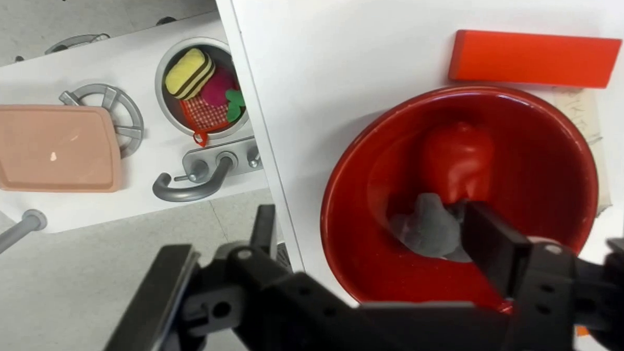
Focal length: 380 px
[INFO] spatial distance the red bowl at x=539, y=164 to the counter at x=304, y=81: 15.3 centimeters.
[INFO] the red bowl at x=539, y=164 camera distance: 23.6 centimeters.
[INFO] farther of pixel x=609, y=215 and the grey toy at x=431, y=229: Pixel x=609, y=215.
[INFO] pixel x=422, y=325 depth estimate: 8.9 centimeters.
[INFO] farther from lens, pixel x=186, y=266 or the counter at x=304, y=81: The counter at x=304, y=81.
